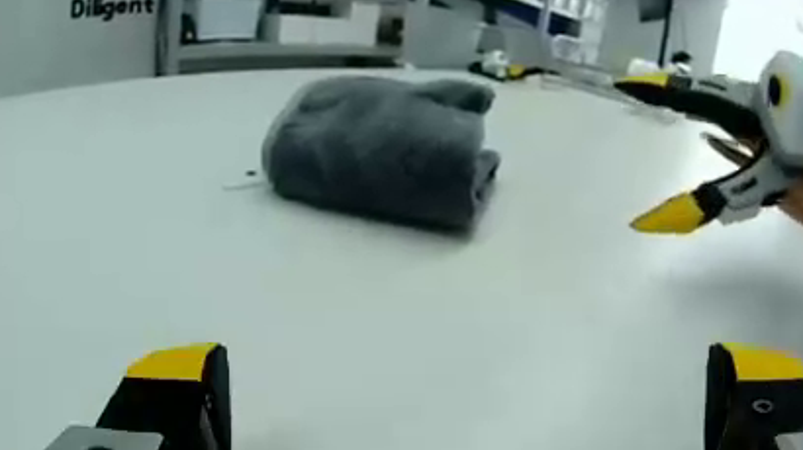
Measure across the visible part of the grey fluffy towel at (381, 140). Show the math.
True size ≈ 10.8 cm
Edges: (378, 215), (384, 78)
Size in the image = √((384 − 378)² + (215 − 78)²) = 137 px
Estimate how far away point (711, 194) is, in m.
0.26
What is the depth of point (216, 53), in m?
1.73
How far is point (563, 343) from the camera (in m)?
0.20
